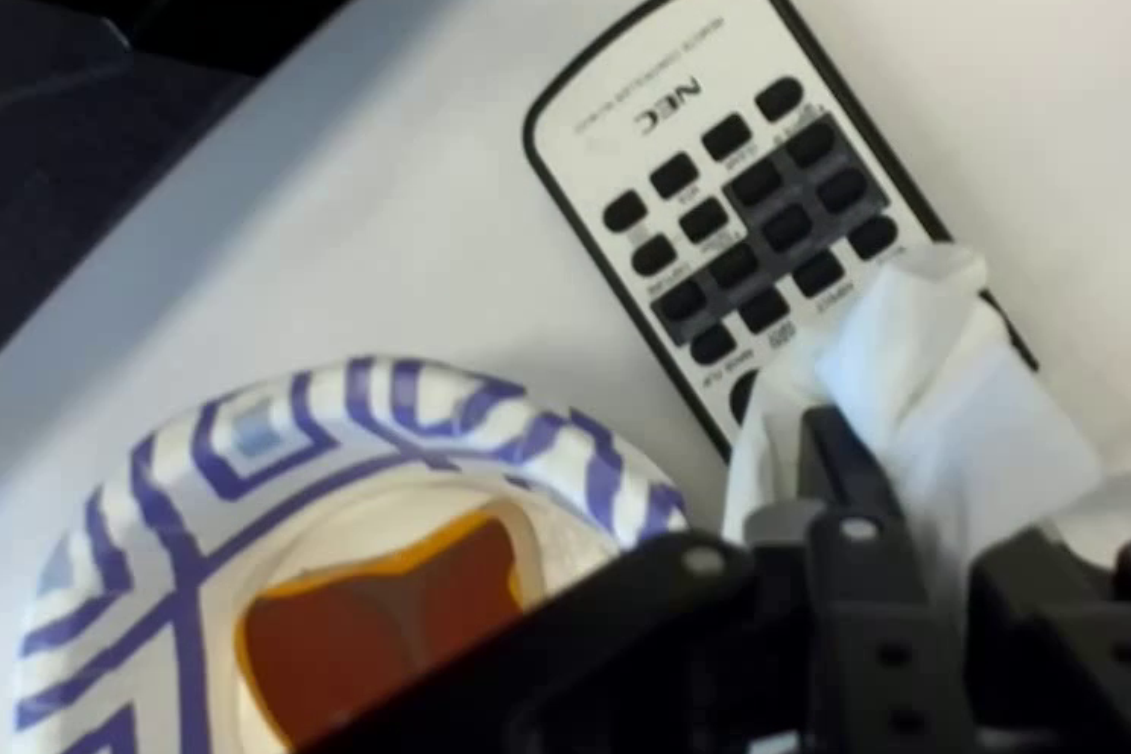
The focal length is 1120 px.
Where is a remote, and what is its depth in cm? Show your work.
Position in the image: (728, 181)
Edge pixels: (607, 285), (863, 109)
Apparent size = sqrt((863 - 607)^2 + (285 - 109)^2) = 311 px
Real size ≈ 5.2 cm
Depth = focal length * real size / apparent size = 1120 * 5.2 / 311 = 18.7 cm
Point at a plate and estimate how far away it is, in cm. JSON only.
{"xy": [114, 662], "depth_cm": 20.5}
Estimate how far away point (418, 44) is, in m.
0.212
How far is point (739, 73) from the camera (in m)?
0.188
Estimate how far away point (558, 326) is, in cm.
21.0
